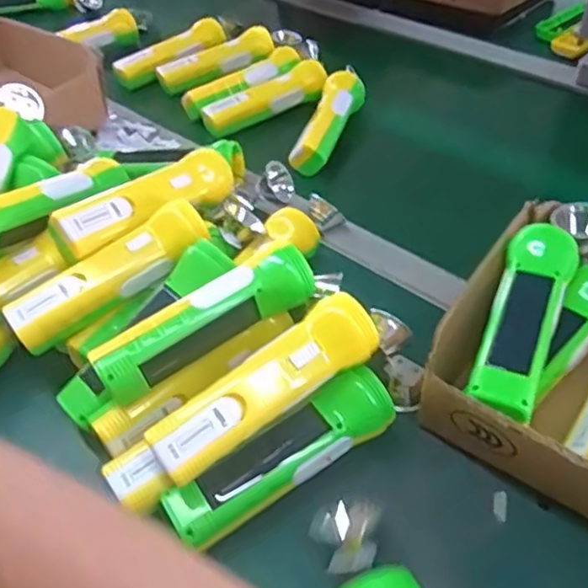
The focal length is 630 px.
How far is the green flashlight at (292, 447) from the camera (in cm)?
42.3
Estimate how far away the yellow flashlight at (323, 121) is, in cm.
73.9
